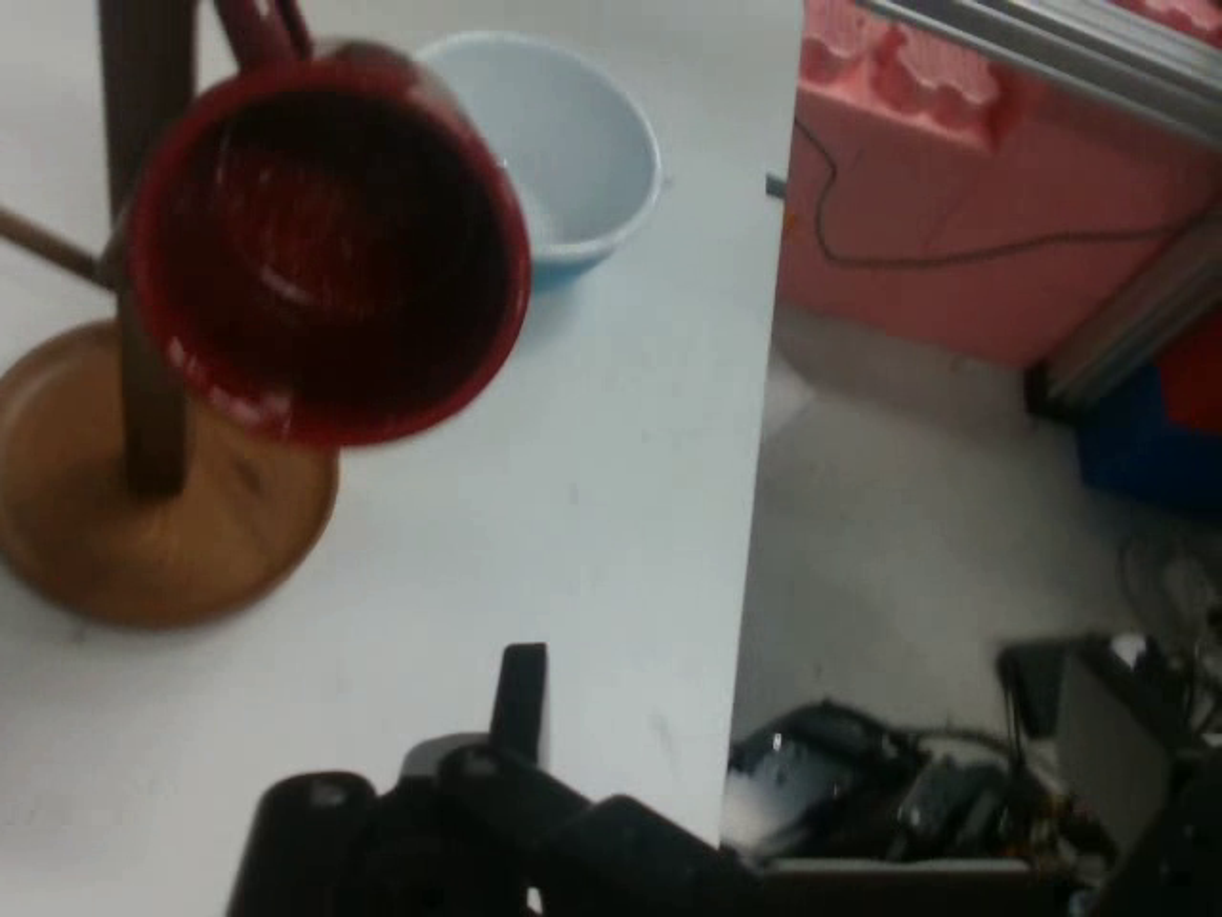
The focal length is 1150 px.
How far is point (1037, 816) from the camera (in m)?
0.805
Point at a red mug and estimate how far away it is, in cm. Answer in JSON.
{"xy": [329, 253], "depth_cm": 37.9}
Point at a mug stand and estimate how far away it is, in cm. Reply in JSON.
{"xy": [149, 516], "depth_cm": 49.2}
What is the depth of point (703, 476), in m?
0.604
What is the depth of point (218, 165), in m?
0.356
